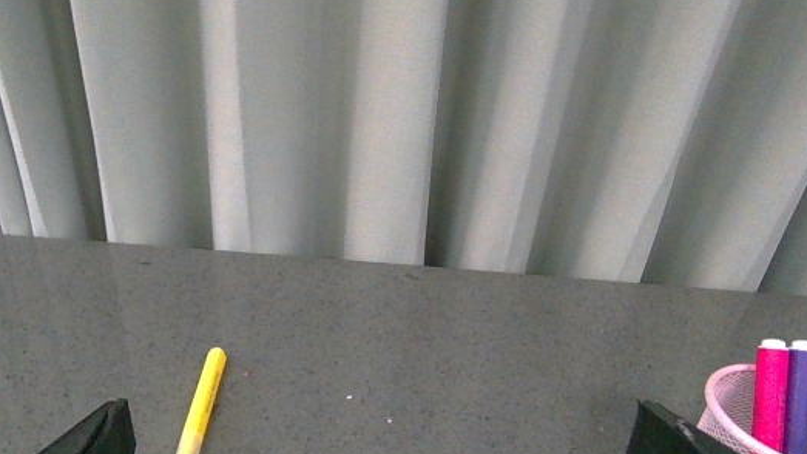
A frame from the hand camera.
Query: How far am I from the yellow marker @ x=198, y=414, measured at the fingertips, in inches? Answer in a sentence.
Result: The gap from the gripper tips to the yellow marker @ x=198, y=414 is around 14.3 inches.
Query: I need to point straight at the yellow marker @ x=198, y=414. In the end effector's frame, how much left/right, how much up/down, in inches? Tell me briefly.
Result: Go 3.8 inches left and 9.0 inches down.
